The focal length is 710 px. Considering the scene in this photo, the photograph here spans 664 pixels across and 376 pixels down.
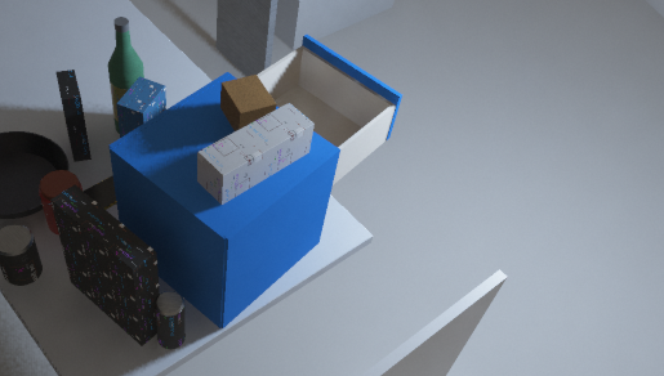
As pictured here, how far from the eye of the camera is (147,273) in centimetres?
119.3

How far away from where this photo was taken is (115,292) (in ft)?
4.15

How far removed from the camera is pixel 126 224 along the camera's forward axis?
140.4 cm

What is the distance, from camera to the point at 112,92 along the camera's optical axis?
1599mm

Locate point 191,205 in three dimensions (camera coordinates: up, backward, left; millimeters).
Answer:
(-30, -1207, 240)

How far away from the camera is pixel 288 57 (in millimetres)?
1561

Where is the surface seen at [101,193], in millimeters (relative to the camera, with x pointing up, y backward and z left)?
(-13, -1555, 508)

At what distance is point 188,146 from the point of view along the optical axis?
129.5cm

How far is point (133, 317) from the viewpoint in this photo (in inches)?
50.18

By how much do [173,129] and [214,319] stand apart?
379 millimetres

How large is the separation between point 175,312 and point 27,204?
49.4 centimetres

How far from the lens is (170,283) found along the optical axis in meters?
1.43

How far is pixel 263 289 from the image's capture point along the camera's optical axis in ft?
4.75

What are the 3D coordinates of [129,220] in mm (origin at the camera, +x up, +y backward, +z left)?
(-64, -1385, 397)

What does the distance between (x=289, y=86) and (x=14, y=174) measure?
2.099 feet

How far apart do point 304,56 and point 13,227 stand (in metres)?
0.71
